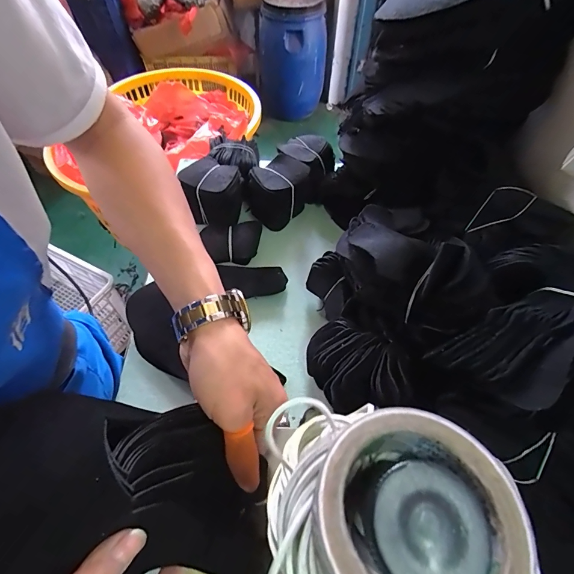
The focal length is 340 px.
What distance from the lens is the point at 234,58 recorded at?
69.02 inches

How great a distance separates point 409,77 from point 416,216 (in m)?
0.17

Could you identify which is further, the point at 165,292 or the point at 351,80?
the point at 351,80

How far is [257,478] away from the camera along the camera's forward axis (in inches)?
9.40

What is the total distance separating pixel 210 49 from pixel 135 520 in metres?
2.08

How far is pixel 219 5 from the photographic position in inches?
63.90

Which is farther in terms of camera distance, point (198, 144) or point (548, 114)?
point (198, 144)

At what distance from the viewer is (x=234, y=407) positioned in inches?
8.98

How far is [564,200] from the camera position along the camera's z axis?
1.316 feet

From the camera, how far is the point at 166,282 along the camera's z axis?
10.94 inches

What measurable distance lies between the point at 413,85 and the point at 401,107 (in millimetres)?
51

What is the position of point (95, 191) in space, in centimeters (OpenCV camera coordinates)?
(-16.8, -8.4, 29.6)

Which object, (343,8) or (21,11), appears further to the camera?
(343,8)

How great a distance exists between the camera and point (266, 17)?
1645 mm

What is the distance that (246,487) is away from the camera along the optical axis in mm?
238

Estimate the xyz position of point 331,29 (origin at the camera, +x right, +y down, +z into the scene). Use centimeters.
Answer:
(23.1, -132.6, 173.8)

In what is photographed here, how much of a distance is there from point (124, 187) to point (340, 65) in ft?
6.46

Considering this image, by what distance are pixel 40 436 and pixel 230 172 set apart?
1.397 feet

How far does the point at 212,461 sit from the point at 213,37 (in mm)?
2060

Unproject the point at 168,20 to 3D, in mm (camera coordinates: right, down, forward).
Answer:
(-578, -1302, 1652)

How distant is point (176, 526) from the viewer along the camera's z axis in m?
0.22

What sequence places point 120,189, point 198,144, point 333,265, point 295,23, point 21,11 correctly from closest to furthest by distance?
point 21,11 < point 120,189 < point 333,265 < point 198,144 < point 295,23

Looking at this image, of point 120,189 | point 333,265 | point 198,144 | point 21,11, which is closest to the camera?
point 21,11
